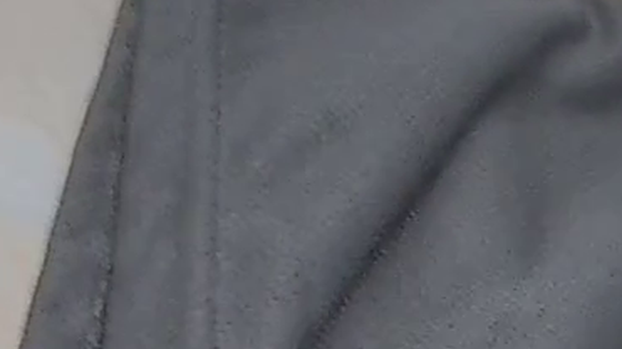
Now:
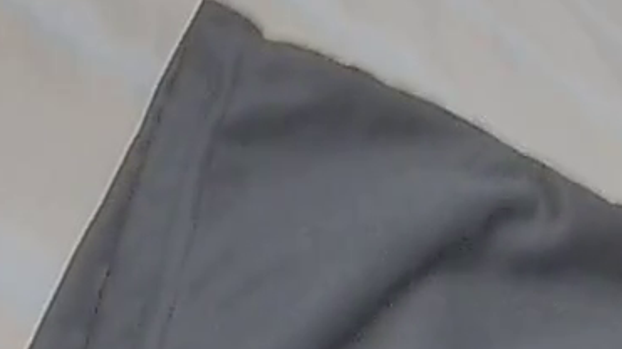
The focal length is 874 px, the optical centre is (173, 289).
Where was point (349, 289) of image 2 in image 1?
[410, 142]
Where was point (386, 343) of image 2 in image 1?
[460, 203]
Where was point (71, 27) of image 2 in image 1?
out of view
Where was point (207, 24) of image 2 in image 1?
out of view
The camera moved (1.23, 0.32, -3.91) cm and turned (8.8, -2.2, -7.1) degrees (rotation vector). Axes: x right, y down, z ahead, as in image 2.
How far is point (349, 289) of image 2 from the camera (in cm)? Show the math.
Same point in image 1: (410, 142)
Lens distortion: too large to triangulate
Depth ≈ 20.5 cm
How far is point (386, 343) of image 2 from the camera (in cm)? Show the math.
Same point in image 1: (460, 203)
Lens distortion: too large to triangulate
Depth ≈ 20.4 cm
